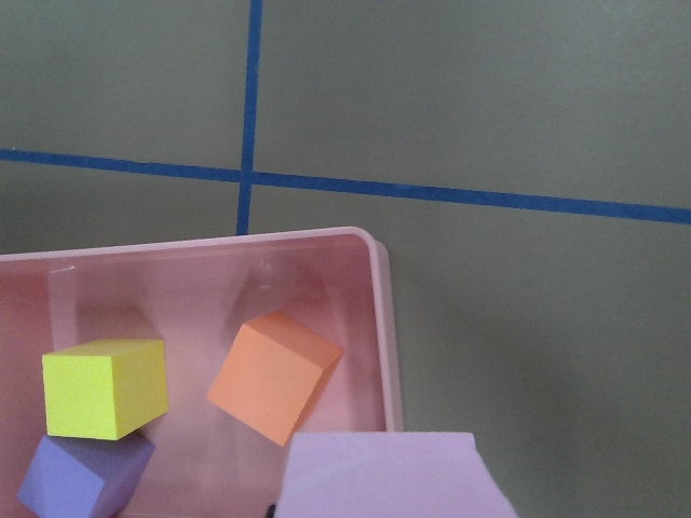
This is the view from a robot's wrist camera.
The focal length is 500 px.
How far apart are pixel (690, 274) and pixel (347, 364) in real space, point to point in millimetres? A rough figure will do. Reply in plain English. They're about 242 millimetres apart.
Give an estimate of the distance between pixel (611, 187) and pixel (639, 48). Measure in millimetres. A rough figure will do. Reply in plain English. It comes to 92 millimetres.
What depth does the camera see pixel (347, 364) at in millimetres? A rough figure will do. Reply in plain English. 378 millimetres, roughly.
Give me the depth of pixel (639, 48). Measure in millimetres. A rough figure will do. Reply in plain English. It's roughly 326 millimetres from the lens.
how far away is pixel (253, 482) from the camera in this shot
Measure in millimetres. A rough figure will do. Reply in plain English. 400 millimetres, roughly.
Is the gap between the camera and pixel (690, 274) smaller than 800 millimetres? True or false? True.
